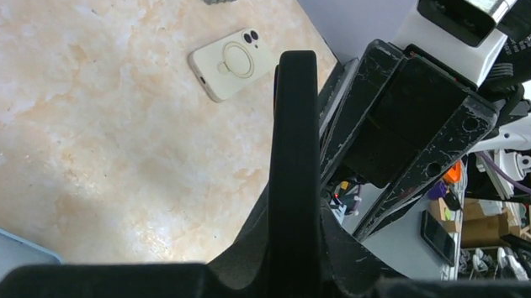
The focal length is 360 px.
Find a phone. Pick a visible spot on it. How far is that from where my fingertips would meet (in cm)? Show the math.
Where the fingertips would meet: pixel (298, 206), depth: about 14.9 cm
Phone: pixel (231, 62), depth: about 52.4 cm
Forward = object depth - fingertip depth = 52.4 - 14.9 = 37.5 cm
Right of the fingertips: about -9.7 cm
Down from the fingertips: about -15.9 cm
Straight-line distance = sqrt(forward^2 + right^2 + down^2) = sqrt(37.5^2 + (-9.7)^2 + (-15.9)^2) = 41.9 cm
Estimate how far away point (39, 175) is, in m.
0.328
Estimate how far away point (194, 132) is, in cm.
46.3
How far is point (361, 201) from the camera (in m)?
0.701
